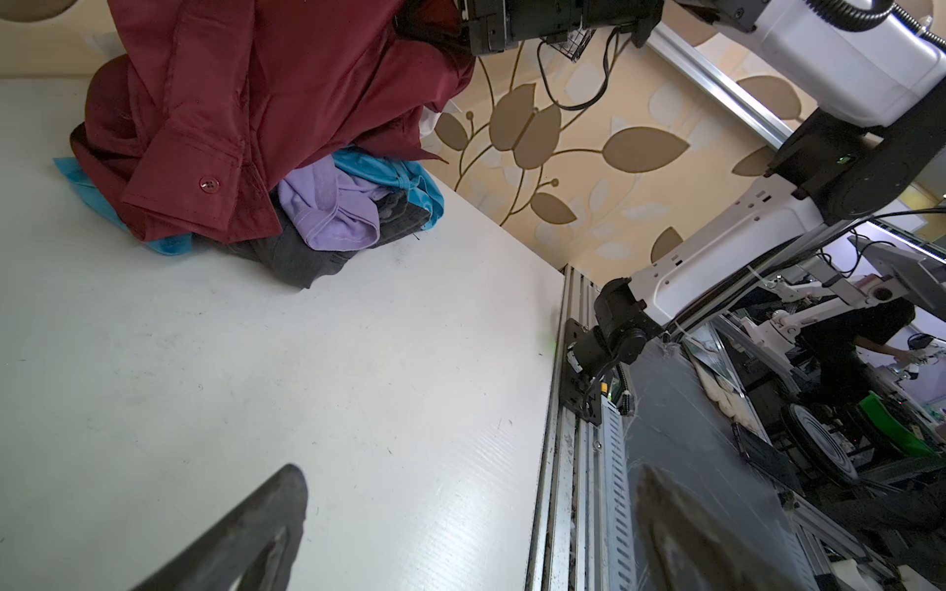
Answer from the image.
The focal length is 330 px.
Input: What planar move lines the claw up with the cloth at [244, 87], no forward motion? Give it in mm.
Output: Left by 196 millimetres and up by 109 millimetres.
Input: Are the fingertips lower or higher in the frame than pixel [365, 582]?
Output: Higher.
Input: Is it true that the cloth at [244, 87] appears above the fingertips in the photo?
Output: Yes.
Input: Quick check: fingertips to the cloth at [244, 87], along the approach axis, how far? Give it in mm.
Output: 276 millimetres.
